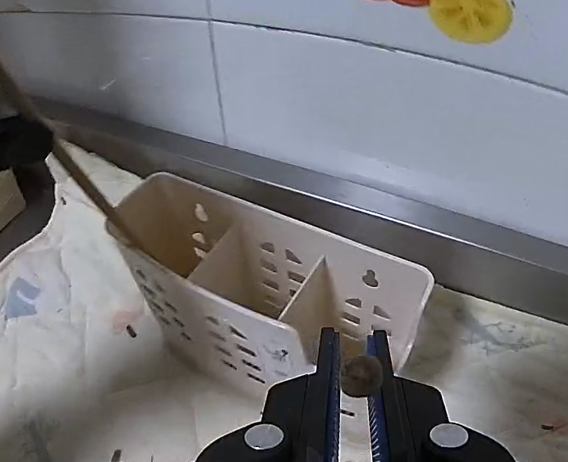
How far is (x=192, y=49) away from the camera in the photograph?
0.340 metres

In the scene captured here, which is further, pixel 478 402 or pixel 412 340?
pixel 478 402

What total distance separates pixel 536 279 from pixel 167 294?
240 millimetres

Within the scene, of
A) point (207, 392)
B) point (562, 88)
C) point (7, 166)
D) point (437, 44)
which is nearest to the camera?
point (7, 166)

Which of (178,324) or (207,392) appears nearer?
(178,324)

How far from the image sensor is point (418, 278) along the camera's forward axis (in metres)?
0.248

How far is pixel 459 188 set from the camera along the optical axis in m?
0.305

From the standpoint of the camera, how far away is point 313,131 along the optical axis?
336mm

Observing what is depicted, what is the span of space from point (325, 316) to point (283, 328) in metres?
0.084

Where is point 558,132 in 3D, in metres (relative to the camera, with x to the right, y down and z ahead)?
(0.157, -0.057, 0.243)

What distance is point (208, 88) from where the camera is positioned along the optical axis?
1.173ft

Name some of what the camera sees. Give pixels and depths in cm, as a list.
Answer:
- white slotted utensil caddy [270, 286]: 33.4 cm

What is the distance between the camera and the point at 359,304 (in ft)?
0.962

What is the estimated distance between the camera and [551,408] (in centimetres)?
30.6

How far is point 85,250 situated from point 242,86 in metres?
0.237

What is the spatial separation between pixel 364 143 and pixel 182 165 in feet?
0.502

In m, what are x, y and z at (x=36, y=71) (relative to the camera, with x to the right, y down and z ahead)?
(-0.279, -0.171, 0.464)

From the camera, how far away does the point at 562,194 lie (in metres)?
0.266
